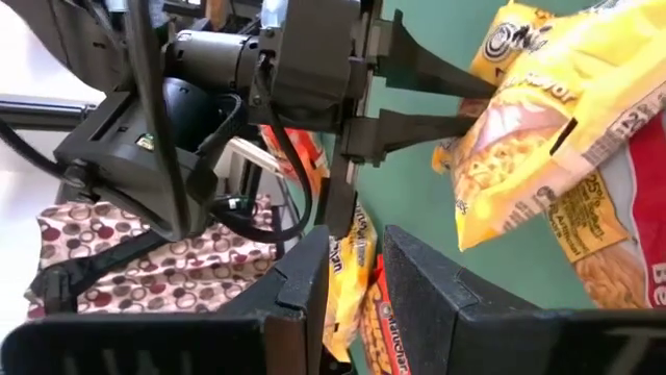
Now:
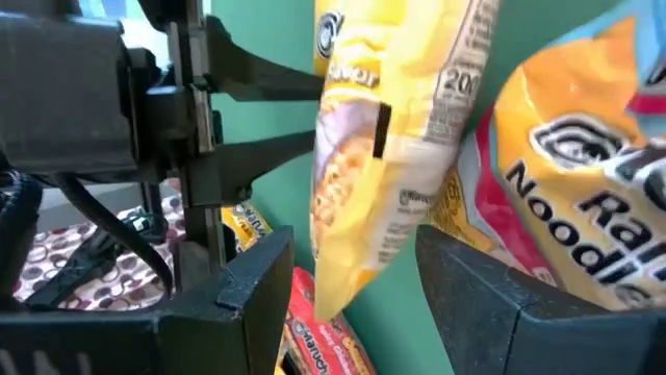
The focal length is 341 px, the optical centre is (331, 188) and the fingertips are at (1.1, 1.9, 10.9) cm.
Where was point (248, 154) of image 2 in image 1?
[402, 123]
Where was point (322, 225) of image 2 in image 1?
[473, 184]
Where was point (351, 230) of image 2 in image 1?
[498, 195]
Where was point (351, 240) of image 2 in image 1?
[495, 201]
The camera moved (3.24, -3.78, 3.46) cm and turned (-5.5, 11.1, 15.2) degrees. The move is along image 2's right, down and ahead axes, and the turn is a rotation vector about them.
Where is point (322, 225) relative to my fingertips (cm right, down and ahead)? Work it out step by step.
Same point in image 1: (473, 184)
Lens distortion: small
Corrected for the turn = (473, 184) rotated by (5.5, -11.1, -15.2) degrees = (392, 126)
Shift in y = 126 - 225 = -99 px
Pixels from centre = 126 - 188 = -62 px
Depth = (focal length * move down - pixels from centre * move ahead) / shift = (341 * (-3.78) - (-62) * 3.46) / (-99) = (-1288.98 - (-214.52)) / (-99) = -1074.46 / (-99) = 10.9 cm
Right of the camera = (x - centre x) * depth / focal length = (322 - 331) * 10.9 / 341 = -0.3 cm
Down from the camera = (y - centre y) * depth / focal length = (225 - 188) * 10.9 / 341 = 1.2 cm
From the fingertips = (right, down, depth) - fingertips = (-0.3, 1.2, 10.9) - (1.1, 1.9, 10.9) = (-1.4, -0.7, 0.0) cm
Would closing now pinch that exact spot? yes
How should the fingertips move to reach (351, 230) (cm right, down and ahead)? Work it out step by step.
Same point in image 1: (498, 195)
Lens distortion: small
Corrected for the turn = (498, 195) rotated by (5.5, -11.1, -15.2) degrees = (416, 130)
Shift in y = 130 - 230 = -100 px
Pixels from centre = 130 - 188 = -58 px
Depth = (focal length * move down - pixels from centre * move ahead) / shift = (341 * (-3.78) - (-58) * 3.46) / (-100) = (-1288.98 - (-200.68)) / (-100) = -1088.3 / (-100) = 10.9 cm
Right of the camera = (x - centre x) * depth / focal length = (351 - 331) * 10.9 / 341 = 0.6 cm
Down from the camera = (y - centre y) * depth / focal length = (230 - 188) * 10.9 / 341 = 1.3 cm
From the fingertips = (right, down, depth) - fingertips = (0.6, 1.3, 10.9) - (1.1, 1.9, 10.9) = (-0.5, -0.6, 0.0) cm
Would closing now pinch that exact spot? yes
